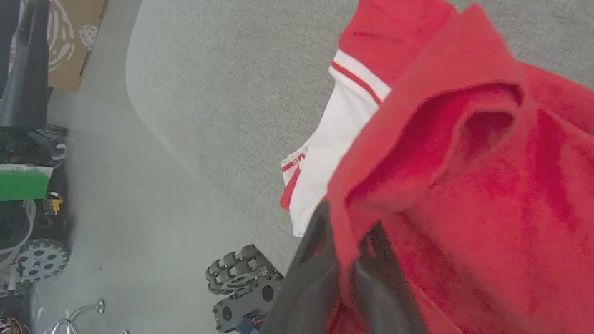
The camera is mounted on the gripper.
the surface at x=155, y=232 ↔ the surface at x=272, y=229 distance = 1234 mm
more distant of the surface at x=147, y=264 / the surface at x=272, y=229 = the surface at x=147, y=264
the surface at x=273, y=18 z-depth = 310 mm
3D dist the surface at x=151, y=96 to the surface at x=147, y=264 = 1175 mm
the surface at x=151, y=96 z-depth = 455 mm
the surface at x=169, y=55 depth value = 426 mm
